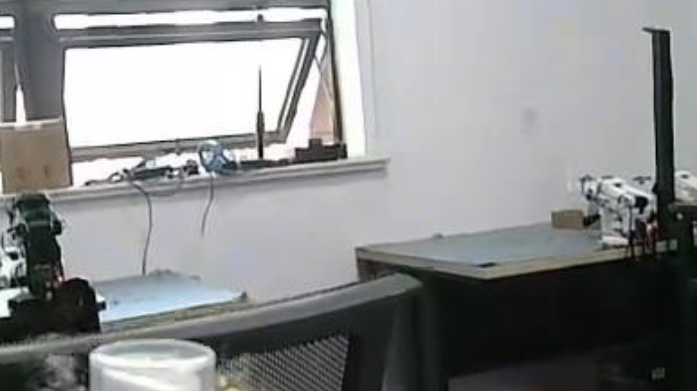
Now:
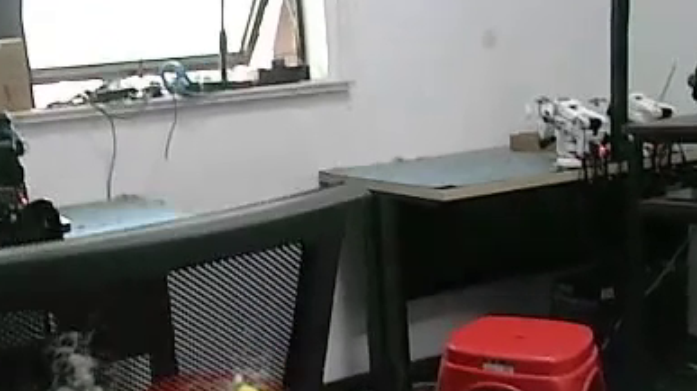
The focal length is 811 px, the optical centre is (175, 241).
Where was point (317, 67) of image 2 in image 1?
[354, 146]
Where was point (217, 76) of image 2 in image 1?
[253, 154]
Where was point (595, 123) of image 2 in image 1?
[641, 201]
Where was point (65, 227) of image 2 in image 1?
[100, 306]
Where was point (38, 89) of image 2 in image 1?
[77, 167]
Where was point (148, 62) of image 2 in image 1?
[185, 141]
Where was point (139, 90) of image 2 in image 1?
[176, 169]
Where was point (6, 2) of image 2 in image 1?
[48, 85]
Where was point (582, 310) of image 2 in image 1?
[632, 390]
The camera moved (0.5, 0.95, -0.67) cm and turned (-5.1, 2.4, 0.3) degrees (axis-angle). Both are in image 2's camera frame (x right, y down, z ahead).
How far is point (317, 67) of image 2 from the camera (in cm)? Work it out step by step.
Match in image 1: (354, 146)
Lens distortion: small
With the camera's turn undone = (354, 146) rotated by (5.1, -2.4, -0.3) degrees = (320, 72)
Shift in y = 72 − 67 = 5 px, too small to triangulate
Estimated depth ≈ 216.1 cm
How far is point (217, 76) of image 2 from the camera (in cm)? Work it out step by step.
Match in image 1: (253, 154)
Lens distortion: small
With the camera's turn undone = (253, 154) rotated by (5.1, -2.4, -0.3) degrees = (219, 80)
Shift in y = 80 − 76 = 4 px, too small to triangulate
Estimated depth ≈ 213.2 cm
